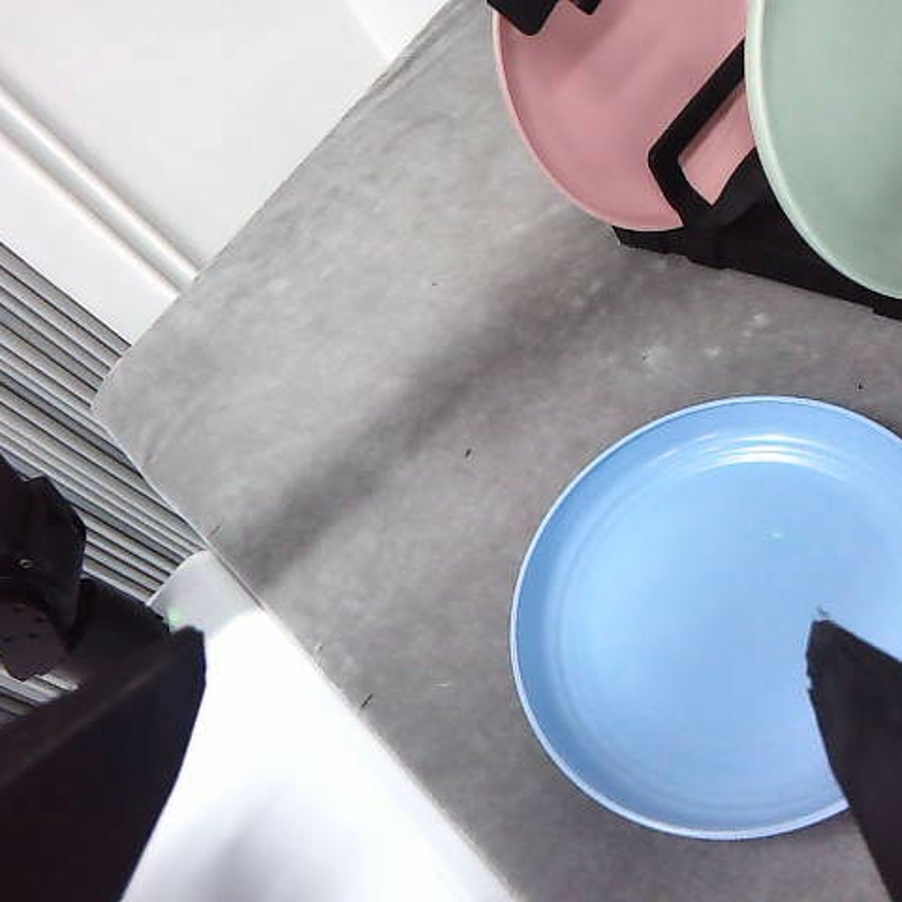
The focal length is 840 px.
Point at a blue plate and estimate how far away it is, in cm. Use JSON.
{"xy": [748, 517], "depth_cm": 39.3}
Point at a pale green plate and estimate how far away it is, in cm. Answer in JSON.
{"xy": [874, 94], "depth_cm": 36.7}
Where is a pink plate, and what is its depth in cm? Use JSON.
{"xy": [598, 83], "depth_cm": 49.5}
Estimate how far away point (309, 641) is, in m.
0.505
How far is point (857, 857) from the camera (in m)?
0.305
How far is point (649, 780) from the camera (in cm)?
34.4
